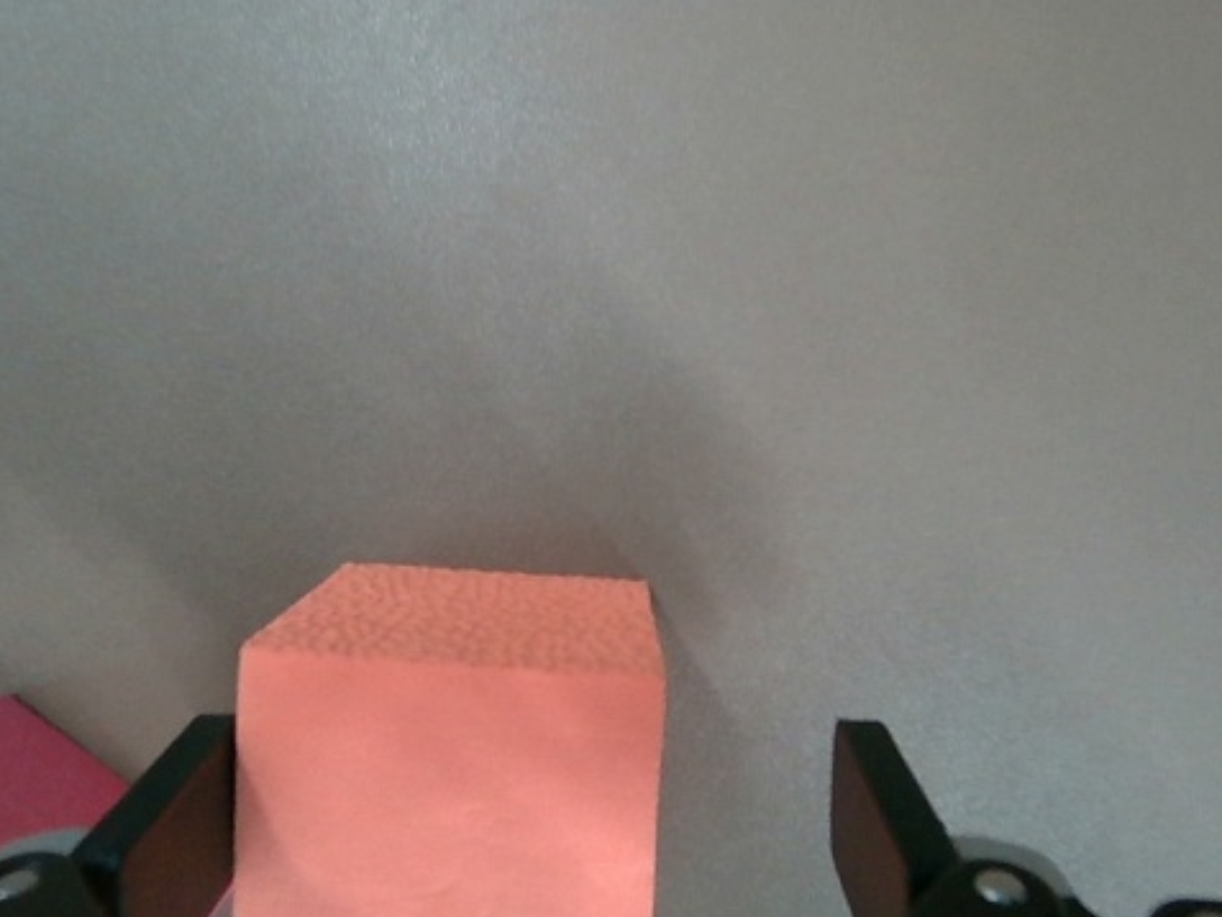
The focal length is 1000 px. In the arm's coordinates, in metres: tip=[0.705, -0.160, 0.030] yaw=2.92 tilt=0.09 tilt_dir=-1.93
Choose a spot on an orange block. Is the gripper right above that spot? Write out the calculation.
Orange block: at (454, 787)
Going straight down, the gripper lands at: (540, 775)
Offset right in the picture ≈ -0.010 m
Offset up in the picture ≈ 0.008 m
Picture right, in the arm's axes = (cos(yaw), sin(yaw)) = (cos(2.92), sin(2.92)) = (-0.976, 0.220)
Picture up, in the arm's axes = (-sin(yaw), cos(yaw)) = (-0.220, -0.976)
Move = offset right * picture right + offset up * picture up = -0.010 * (-0.976, 0.220) + 0.008 * (-0.220, -0.976) = (0.008, -0.010) m
Target = tip + move = (0.705, -0.160) + (0.008, -0.010) = (0.713, -0.170) m
Distance to move = sqrt(0.008^2 + (-0.010)^2) = 0.013 m
Lined up (within 0.02 m)? 0.013 < 0.02, so yes
